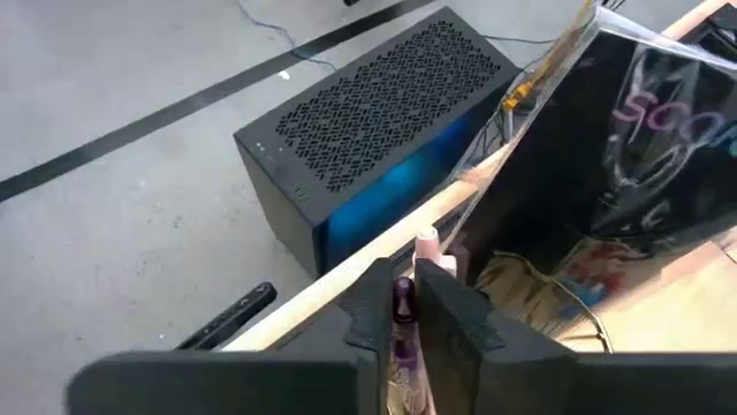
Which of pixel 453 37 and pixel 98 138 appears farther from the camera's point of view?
pixel 98 138

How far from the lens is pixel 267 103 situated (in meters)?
1.387

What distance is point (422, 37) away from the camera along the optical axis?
836 mm

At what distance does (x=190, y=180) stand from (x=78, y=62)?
66.6 cm

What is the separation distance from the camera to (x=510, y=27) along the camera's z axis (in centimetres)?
164.7

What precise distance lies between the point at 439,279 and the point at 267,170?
632 mm

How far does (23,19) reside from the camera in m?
1.410

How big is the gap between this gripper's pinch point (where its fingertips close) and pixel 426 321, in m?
0.025

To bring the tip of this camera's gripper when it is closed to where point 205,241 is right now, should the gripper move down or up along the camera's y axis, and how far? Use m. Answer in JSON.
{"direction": "down", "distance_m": 0.076}

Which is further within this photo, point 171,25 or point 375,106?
point 171,25

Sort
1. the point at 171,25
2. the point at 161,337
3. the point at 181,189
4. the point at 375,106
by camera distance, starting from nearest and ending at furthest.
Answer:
the point at 375,106 < the point at 161,337 < the point at 181,189 < the point at 171,25

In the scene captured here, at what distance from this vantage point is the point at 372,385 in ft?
0.114

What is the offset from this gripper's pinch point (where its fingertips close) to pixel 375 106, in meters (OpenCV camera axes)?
(-0.001, -0.231, 0.646)

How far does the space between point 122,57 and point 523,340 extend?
5.761ft

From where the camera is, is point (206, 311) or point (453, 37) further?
point (206, 311)

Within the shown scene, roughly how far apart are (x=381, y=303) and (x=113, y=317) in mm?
1275

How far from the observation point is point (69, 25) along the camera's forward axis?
142.0 centimetres

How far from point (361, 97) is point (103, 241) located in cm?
95.6

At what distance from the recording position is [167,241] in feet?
3.821

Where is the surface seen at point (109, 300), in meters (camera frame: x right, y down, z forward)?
(-0.768, 0.261, 1.084)

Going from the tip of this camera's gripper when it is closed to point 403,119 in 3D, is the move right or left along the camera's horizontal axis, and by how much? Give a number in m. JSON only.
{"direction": "right", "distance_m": 0.054}

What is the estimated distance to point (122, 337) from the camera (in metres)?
1.052

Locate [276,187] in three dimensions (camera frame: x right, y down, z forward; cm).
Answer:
(-17.1, -4.3, 67.4)

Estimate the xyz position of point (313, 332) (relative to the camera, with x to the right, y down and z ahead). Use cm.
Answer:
(-1.0, 2.1, 6.3)

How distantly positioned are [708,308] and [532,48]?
1.649 meters

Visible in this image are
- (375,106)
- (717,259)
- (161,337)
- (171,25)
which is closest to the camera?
(717,259)

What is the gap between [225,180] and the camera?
125.9cm
